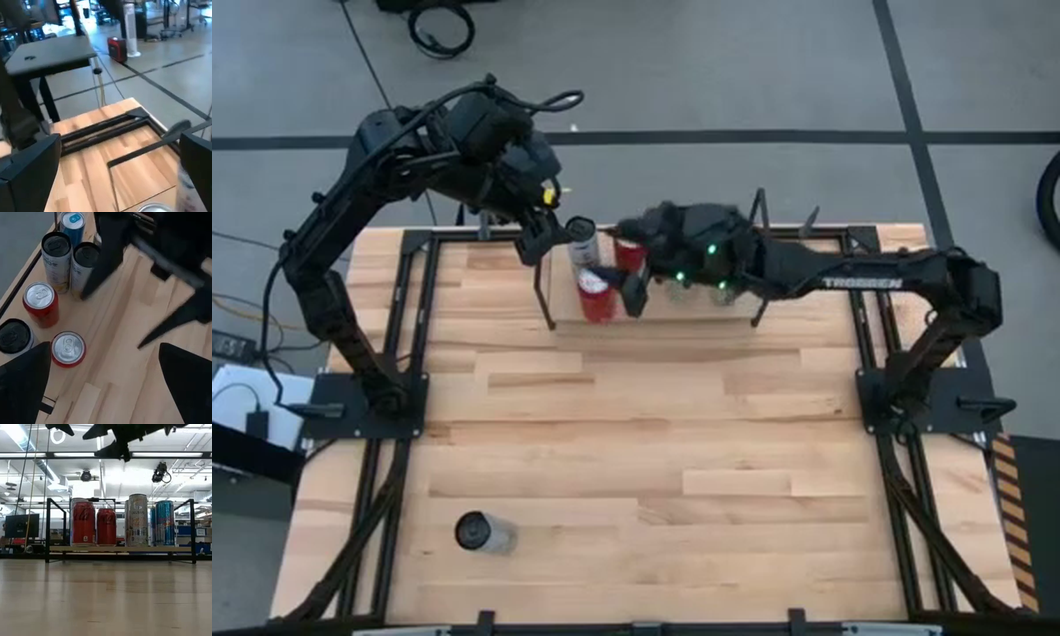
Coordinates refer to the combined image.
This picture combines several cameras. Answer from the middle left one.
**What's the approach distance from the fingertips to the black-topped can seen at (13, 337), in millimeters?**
About 161 mm along the axis.

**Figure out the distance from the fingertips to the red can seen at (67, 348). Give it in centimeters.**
22.3 cm away.

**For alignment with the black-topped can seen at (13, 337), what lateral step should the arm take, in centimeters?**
12.9 cm left, roughly.

